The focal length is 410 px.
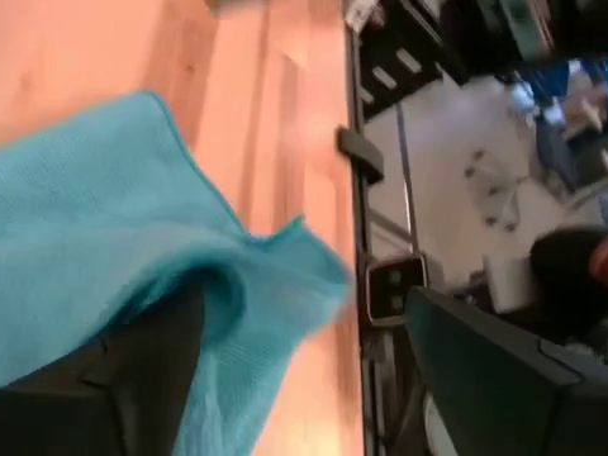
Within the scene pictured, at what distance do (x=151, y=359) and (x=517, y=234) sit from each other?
3.360 m

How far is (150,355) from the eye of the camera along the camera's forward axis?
68mm

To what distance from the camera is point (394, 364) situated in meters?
0.284

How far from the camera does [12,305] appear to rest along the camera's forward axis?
135 mm

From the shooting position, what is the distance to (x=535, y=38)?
0.431 ft

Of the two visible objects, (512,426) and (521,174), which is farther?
(521,174)

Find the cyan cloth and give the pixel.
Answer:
(233, 285)

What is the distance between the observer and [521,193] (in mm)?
3244

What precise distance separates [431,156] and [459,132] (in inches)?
26.81

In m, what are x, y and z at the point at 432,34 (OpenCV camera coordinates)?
(0.178, -0.269, 0.584)

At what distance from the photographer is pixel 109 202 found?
0.181 meters

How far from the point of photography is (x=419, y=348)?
10.1cm

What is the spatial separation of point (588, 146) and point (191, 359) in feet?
12.132

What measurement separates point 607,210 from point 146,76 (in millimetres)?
3738

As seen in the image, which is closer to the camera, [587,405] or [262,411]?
[587,405]

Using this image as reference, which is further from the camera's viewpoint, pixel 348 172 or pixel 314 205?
pixel 348 172

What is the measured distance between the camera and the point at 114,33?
22.4 cm

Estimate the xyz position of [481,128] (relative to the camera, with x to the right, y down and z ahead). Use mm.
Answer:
(1508, -846, 3603)
